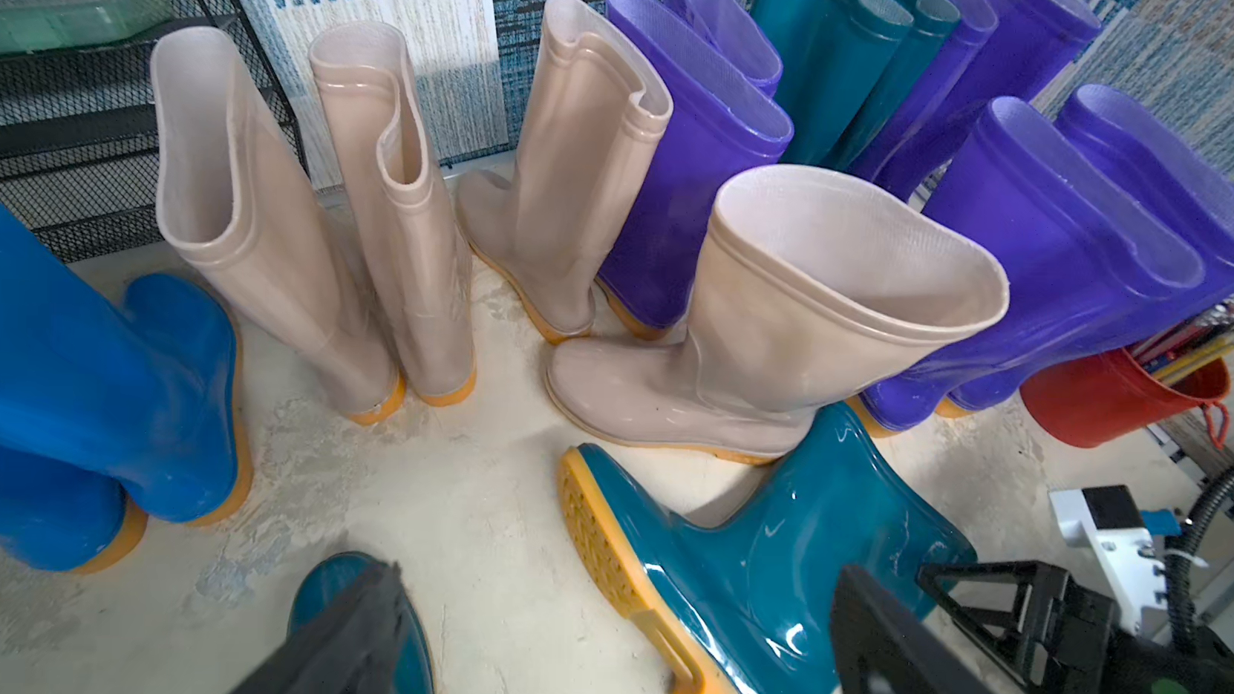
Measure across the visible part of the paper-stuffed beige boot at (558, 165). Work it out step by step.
True size: about 25.7 cm
Opposite edges: (513, 286), (612, 25)
Size in the image = sqrt((612 - 513)^2 + (286 - 25)^2) = 279 px
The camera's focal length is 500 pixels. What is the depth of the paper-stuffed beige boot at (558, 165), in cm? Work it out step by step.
Depth = focal length * true size / size in the image = 500 * 25.7 / 279 = 46.1 cm
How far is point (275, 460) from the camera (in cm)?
43.3
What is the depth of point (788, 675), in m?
0.36
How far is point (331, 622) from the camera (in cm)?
7.7
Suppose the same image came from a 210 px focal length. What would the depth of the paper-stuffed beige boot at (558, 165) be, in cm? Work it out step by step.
Depth = focal length * true size / size in the image = 210 * 25.7 / 279 = 19.3 cm
